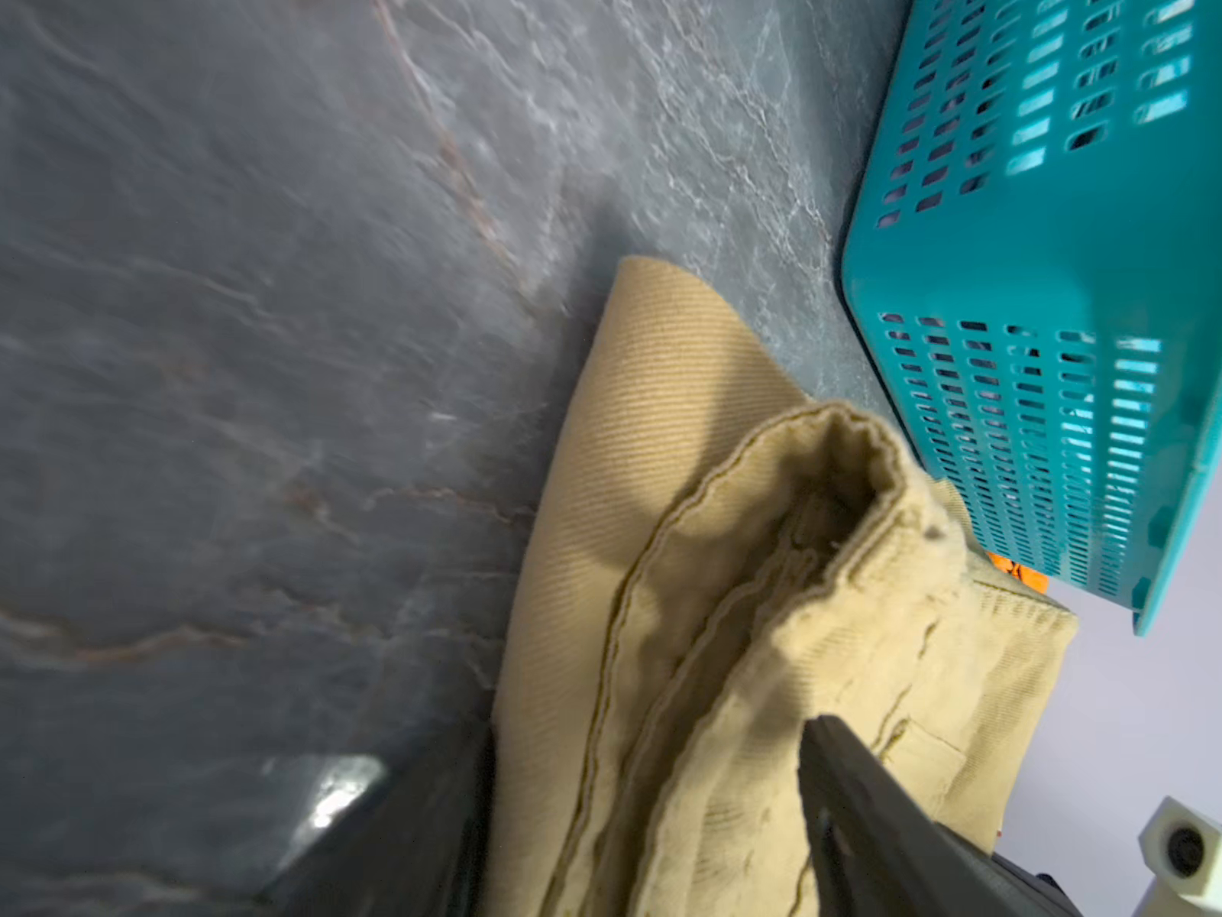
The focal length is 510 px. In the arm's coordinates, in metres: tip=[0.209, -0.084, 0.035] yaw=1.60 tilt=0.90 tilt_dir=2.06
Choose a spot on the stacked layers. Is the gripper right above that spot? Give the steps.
Stacked layers: pixel (730, 595)
Going straight down, the gripper lands at: (633, 742)
Offset right in the picture: about 0.020 m
Offset up in the picture: about 0.022 m
Picture right, in the arm's axes = (cos(yaw), sin(yaw)) = (cos(1.60), sin(1.60)) = (-0.029, 1.000)
Picture up, in the arm's axes = (-sin(yaw), cos(yaw)) = (-1.000, -0.029)
Move = offset right * picture right + offset up * picture up = 0.020 * (-0.029, 1.000) + 0.022 * (-1.000, -0.029) = (-0.023, 0.019) m
Goal = tip + move = (0.209, -0.084) + (-0.023, 0.019) = (0.186, -0.065) m
Distance to move = sqrt((-0.023)^2 + 0.019^2) = 0.030 m
Lined up (within 0.02 m)? 0.030 >= 0.02, so no
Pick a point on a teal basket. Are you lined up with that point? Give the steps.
Teal basket: pixel (1050, 279)
Going straight down, the gripper lands at: (633, 742)
Offset right in the picture: about 0.120 m
Offset up in the picture: about 0.088 m
Picture right, in the arm's axes = (cos(yaw), sin(yaw)) = (cos(1.60), sin(1.60)) = (-0.029, 1.000)
Picture up, in the arm's axes = (-sin(yaw), cos(yaw)) = (-1.000, -0.029)
Move = offset right * picture right + offset up * picture up = 0.120 * (-0.029, 1.000) + 0.088 * (-1.000, -0.029) = (-0.091, 0.117) m
Goal = tip + move = (0.209, -0.084) + (-0.091, 0.117) = (0.118, 0.033) m
Distance to move = sqrt((-0.091)^2 + 0.117^2) = 0.148 m
Lined up (within 0.02 m)? 0.148 >= 0.02, so no
